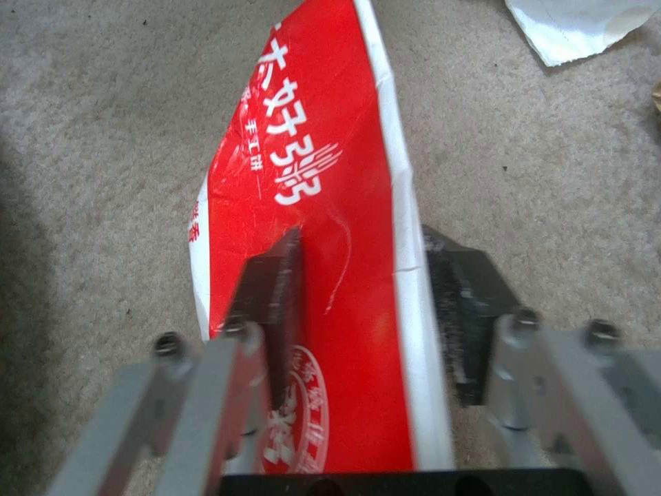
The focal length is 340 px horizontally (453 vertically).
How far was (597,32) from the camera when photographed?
0.278 m
